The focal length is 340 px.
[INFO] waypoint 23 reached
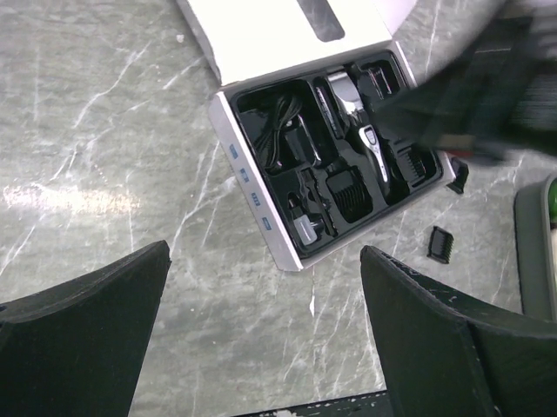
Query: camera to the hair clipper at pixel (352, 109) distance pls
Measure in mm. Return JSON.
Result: {"answer_mm": 431}
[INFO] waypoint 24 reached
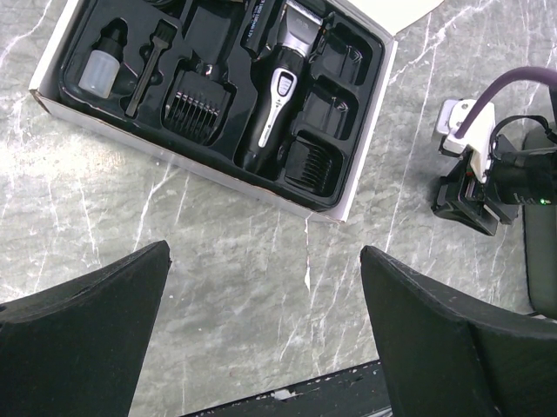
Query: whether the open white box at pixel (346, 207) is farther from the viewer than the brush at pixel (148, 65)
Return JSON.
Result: {"answer": true}
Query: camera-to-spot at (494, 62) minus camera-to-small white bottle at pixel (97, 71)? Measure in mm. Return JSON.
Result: {"answer_mm": 274}
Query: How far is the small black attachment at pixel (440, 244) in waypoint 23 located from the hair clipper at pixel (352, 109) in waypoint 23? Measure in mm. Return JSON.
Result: {"answer_mm": 251}
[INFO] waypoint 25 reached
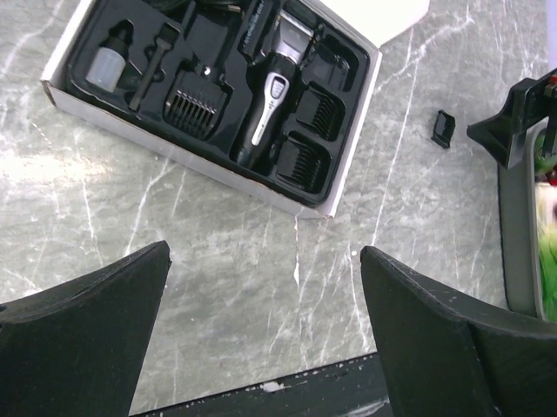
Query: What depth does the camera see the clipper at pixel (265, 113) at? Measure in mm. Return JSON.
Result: {"answer_mm": 335}
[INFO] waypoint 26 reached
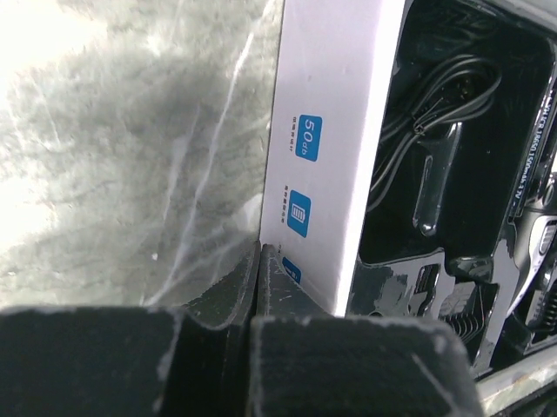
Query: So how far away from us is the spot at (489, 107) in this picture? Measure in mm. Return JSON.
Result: {"answer_mm": 171}
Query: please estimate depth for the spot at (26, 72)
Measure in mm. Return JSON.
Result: {"answer_mm": 106}
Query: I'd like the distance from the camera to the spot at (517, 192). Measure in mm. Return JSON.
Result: {"answer_mm": 175}
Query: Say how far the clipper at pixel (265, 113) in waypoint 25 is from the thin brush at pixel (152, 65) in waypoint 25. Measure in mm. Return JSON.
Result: {"answer_mm": 109}
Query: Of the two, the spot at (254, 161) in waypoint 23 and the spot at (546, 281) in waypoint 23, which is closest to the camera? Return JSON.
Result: {"answer": "spot at (254, 161) in waypoint 23"}
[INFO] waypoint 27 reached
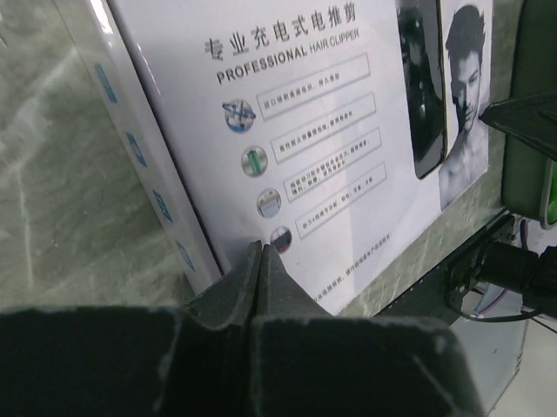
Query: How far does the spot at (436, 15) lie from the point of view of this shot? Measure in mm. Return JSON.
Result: {"answer_mm": 209}
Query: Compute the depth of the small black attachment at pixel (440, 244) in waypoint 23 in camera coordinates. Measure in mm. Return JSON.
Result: {"answer_mm": 515}
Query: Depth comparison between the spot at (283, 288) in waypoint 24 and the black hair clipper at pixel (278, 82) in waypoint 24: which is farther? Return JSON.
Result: {"answer": "spot at (283, 288) in waypoint 24"}
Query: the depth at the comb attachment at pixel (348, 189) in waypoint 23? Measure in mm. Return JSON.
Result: {"answer_mm": 412}
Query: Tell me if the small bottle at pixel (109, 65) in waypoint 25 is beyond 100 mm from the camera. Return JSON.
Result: {"answer": true}
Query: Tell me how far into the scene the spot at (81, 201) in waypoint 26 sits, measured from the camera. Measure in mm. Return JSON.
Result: {"answer_mm": 125}
